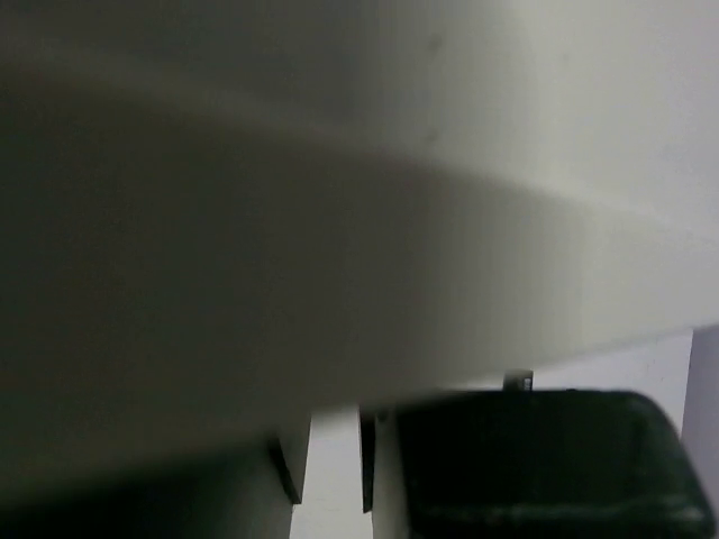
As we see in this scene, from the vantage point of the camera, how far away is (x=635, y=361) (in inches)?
19.56

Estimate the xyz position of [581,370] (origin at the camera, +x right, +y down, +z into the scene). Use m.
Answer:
(0.213, 0.089, 0.405)

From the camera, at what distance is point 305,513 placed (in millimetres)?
213

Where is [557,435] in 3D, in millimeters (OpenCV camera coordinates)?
(16, 13, 34)

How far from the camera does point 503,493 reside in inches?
1.44

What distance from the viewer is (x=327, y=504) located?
0.727ft

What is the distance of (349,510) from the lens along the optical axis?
23.1 cm

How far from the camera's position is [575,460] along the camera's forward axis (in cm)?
3.2

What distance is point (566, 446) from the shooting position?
3.3cm

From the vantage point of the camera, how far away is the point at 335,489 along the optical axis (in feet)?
0.736

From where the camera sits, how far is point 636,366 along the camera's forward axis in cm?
50.0

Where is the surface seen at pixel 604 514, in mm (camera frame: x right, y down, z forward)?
(17, 16, 29)
